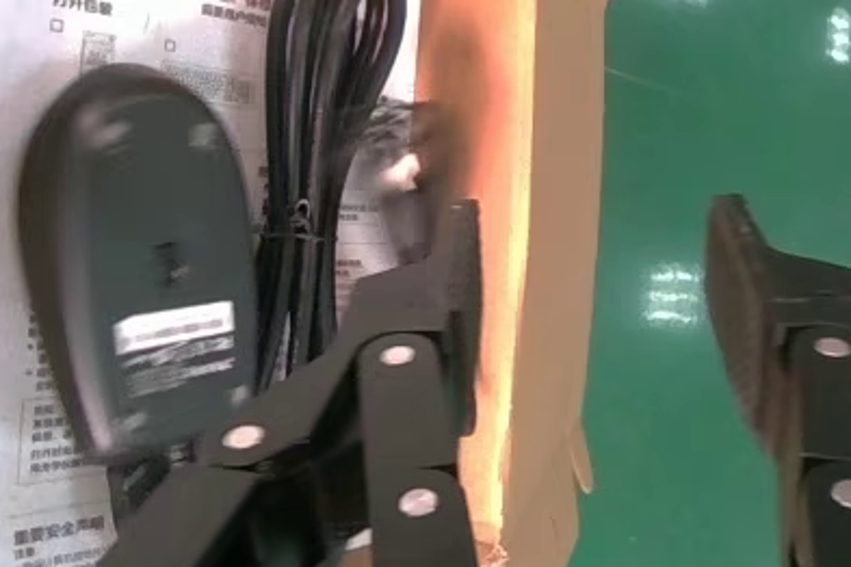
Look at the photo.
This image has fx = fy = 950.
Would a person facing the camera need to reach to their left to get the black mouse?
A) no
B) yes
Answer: A
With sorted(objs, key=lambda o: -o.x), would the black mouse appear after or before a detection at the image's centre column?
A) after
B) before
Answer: A
